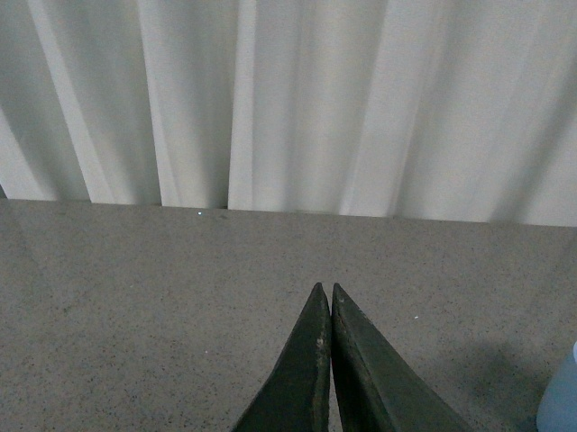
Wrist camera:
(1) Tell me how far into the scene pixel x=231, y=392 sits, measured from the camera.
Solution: about 13.9 in
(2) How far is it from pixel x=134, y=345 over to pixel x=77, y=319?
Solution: about 3.5 in
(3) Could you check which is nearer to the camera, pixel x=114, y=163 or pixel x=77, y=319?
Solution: pixel x=77, y=319
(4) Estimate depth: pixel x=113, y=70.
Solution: about 21.0 in
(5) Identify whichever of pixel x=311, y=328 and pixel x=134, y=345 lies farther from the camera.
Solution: pixel x=134, y=345
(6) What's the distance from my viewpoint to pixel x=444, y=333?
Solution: about 16.7 in
